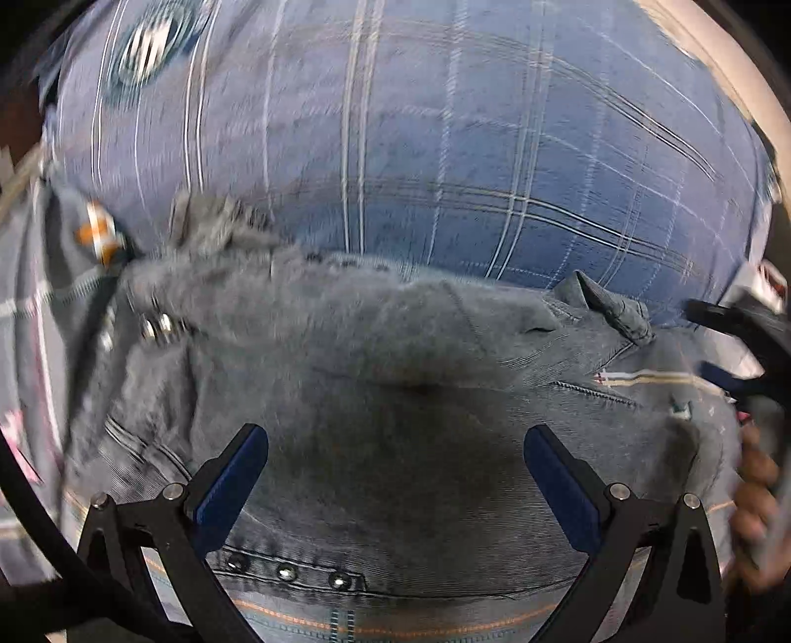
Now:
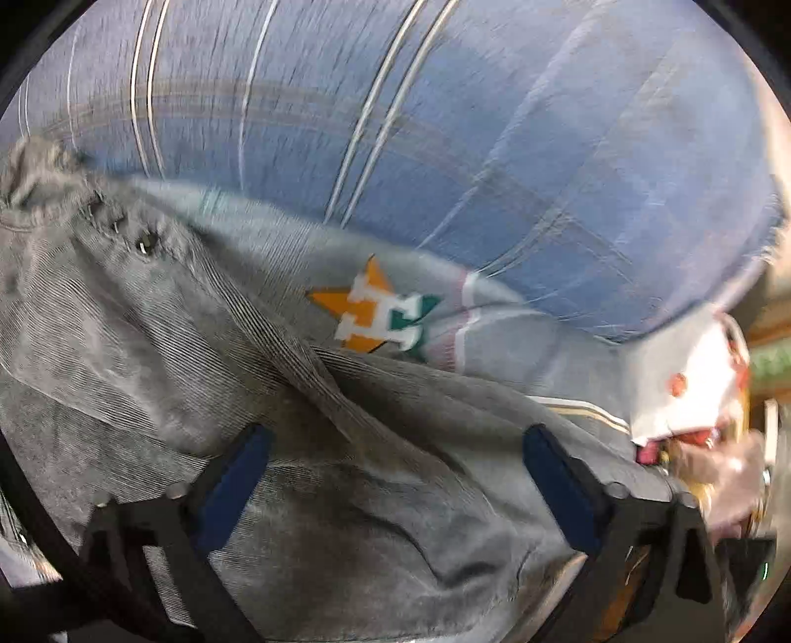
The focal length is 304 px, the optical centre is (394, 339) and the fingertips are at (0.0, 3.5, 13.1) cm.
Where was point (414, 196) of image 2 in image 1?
[543, 248]
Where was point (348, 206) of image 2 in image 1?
[503, 264]
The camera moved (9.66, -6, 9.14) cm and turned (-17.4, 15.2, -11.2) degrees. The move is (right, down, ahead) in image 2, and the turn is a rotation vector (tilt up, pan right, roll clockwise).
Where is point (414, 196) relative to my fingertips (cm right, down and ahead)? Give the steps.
Same point in image 1: (543, 248)
Lens distortion: too large to triangulate
Estimated depth ≈ 20.2 cm
Right of the camera ≈ 1.4 cm
Down from the camera ≈ -10.3 cm
Offset = (right, down, depth) - fingertips = (1.4, -10.3, 20.2) - (0.0, 3.5, 13.1) = (1.4, -13.8, 7.1) cm
Between the fingers? no
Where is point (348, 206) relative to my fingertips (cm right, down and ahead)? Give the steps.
Same point in image 1: (503, 264)
Lens distortion: too large to triangulate
Estimated depth ≈ 21.0 cm
Right of the camera ≈ -3.4 cm
Down from the camera ≈ -9.9 cm
Offset = (right, down, depth) - fingertips = (-3.4, -9.9, 21.0) - (0.0, 3.5, 13.1) = (-3.4, -13.4, 7.9) cm
Between the fingers? no
